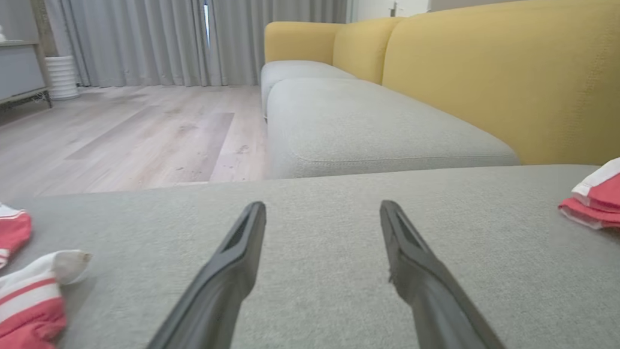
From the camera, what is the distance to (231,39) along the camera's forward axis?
3.376 m

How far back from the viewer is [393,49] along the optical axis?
1482 millimetres

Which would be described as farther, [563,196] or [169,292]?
[563,196]

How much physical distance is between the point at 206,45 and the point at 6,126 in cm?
203.1

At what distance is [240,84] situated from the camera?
3562 millimetres

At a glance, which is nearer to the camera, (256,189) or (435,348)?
(435,348)

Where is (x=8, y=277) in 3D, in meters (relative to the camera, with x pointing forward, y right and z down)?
(0.176, -0.188, 0.064)

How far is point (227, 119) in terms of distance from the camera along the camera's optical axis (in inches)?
84.03

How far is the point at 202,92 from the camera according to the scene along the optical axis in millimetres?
3127

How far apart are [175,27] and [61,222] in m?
3.582

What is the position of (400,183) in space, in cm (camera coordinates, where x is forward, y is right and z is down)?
(37.7, 11.8, 1.2)

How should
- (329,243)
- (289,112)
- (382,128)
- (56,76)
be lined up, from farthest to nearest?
(56,76)
(289,112)
(382,128)
(329,243)

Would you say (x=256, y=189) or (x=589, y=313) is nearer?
(x=589, y=313)

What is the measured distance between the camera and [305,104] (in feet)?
3.000

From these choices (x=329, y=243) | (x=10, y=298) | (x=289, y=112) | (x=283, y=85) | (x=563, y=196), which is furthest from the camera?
(x=283, y=85)

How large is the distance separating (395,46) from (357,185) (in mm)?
1313

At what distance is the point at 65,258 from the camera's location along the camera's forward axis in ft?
0.657

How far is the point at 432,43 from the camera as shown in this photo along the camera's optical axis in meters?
1.123

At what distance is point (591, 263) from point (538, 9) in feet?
2.464

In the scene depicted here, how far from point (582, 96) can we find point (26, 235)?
91.8cm

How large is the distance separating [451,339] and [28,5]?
3777 millimetres

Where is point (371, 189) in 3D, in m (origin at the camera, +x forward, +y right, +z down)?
(0.362, 0.076, 0.019)

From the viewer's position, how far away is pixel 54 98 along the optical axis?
259.9cm
